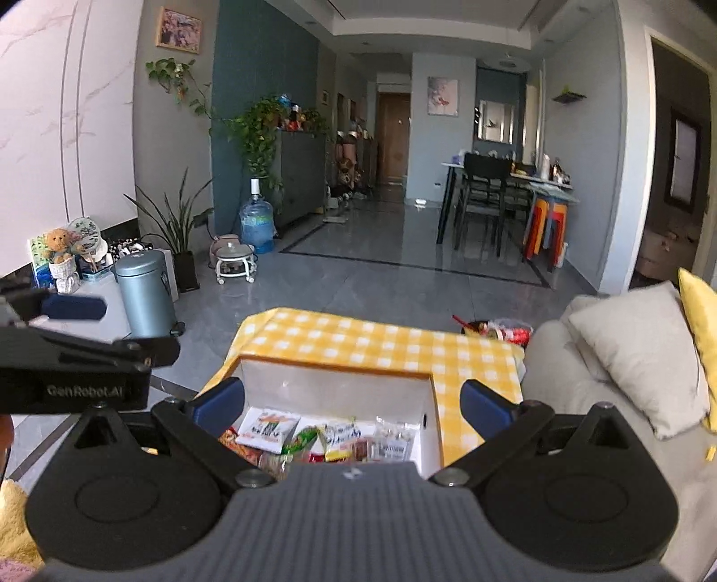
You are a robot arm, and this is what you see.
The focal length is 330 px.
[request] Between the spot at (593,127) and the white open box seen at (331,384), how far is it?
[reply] roughly 2.86 m
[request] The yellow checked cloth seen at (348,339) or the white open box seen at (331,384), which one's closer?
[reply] Looks like the white open box.
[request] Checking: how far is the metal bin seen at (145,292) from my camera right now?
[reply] It's 1.26 m away.
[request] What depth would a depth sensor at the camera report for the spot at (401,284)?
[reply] I'd estimate 2.13 m.
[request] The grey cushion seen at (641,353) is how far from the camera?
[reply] I'd say 0.52 m.
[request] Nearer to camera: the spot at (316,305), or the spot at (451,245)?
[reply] The spot at (316,305) is nearer the lens.
